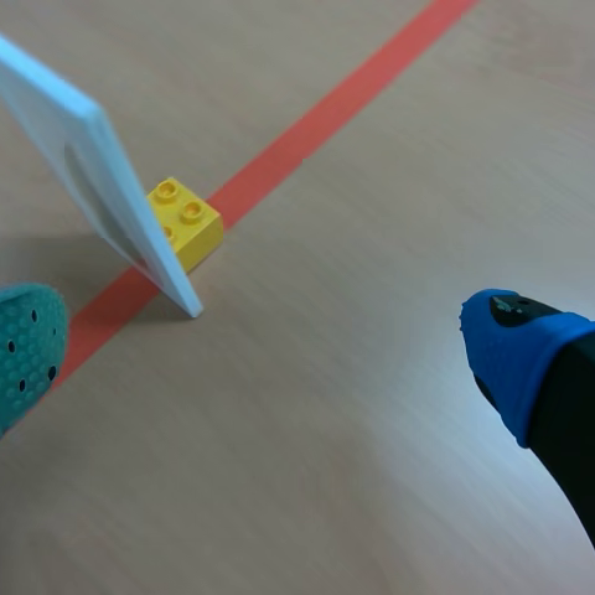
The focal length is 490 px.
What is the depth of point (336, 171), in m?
0.241
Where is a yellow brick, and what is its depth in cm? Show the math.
Position in the image: (191, 223)
Edge pixels: (167, 180), (208, 253)
Size in pixels = √((208 − 167)² + (253 − 180)²) = 84 px
True size ≈ 3.8 cm
Distance from the camera = focal length × true size ÷ size in pixels = 490 × 3.8 ÷ 84 = 22.2 cm
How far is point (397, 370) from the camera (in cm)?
20.2
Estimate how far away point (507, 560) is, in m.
0.174
